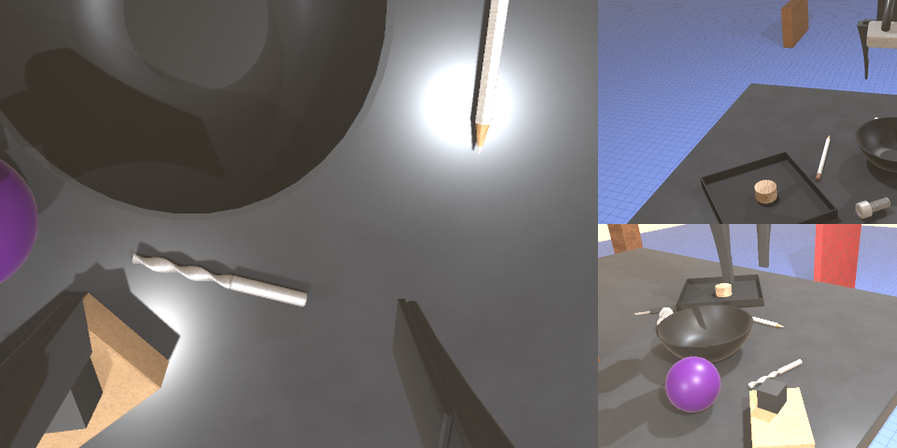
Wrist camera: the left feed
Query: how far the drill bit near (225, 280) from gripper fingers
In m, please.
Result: 0.141
